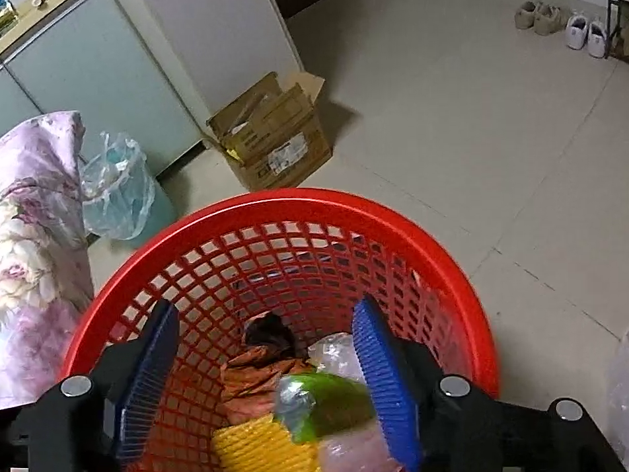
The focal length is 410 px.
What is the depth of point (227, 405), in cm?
26.4
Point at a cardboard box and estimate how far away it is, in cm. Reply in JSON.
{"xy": [271, 137], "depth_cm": 106.2}
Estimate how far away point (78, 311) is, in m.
0.268
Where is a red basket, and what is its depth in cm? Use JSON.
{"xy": [300, 254], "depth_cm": 22.8}
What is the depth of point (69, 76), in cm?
107.4
